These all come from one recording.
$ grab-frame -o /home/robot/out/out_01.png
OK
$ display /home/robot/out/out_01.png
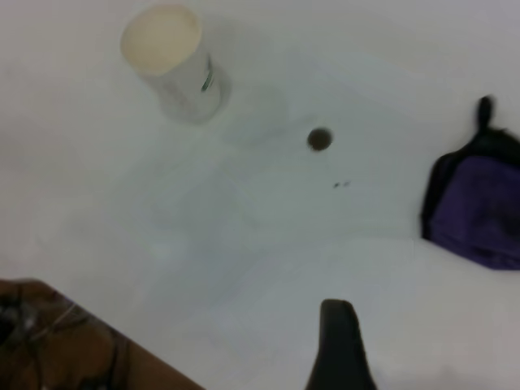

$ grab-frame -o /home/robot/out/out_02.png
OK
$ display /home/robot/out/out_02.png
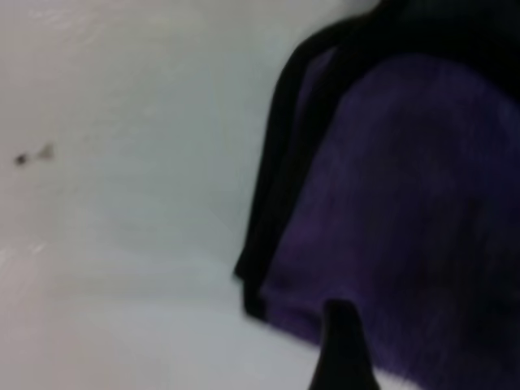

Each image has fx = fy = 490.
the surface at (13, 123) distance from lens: 197 millimeters
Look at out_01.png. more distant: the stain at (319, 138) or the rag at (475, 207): the stain
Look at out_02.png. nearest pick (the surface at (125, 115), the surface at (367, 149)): the surface at (367, 149)
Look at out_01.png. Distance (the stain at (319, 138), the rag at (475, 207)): 177 millimeters
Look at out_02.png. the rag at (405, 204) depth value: 159 millimeters
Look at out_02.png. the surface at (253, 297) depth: 177 millimeters
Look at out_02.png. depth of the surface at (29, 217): 203 millimeters
